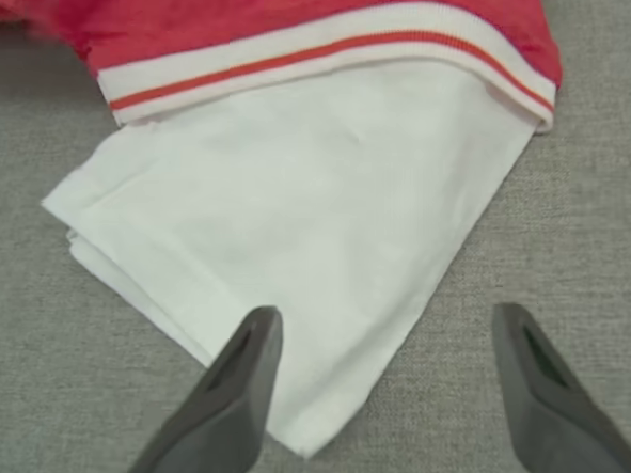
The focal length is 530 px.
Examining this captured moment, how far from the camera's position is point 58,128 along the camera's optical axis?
0.725 feet

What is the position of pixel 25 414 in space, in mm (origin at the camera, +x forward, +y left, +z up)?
(161, 88, -54)

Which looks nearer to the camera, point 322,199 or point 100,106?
point 322,199

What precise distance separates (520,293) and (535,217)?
0.025m

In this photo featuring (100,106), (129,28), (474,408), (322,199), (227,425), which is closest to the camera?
(227,425)

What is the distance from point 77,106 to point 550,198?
0.186m

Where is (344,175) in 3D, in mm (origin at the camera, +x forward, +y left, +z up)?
(154, -9, 17)

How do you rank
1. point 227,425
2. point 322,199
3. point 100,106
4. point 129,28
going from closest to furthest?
point 227,425 < point 322,199 < point 129,28 < point 100,106

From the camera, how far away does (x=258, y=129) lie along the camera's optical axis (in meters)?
0.171

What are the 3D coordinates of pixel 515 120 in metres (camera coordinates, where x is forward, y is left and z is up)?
(0.160, -0.062, 0.036)

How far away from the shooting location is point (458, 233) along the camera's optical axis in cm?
14.7

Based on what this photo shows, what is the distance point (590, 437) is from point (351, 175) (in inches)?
3.87

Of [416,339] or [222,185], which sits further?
[222,185]

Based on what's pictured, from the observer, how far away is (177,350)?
0.157 metres

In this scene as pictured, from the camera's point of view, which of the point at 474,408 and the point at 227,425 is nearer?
the point at 227,425

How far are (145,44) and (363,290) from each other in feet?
0.385

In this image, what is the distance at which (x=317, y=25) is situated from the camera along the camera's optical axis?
16.9cm

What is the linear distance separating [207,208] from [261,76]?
4.7cm

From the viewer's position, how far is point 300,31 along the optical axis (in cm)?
17.1

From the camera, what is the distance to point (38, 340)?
0.564 ft

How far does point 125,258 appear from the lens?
166mm

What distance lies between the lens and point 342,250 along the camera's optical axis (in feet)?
0.478

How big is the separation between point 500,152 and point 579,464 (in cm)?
10.7
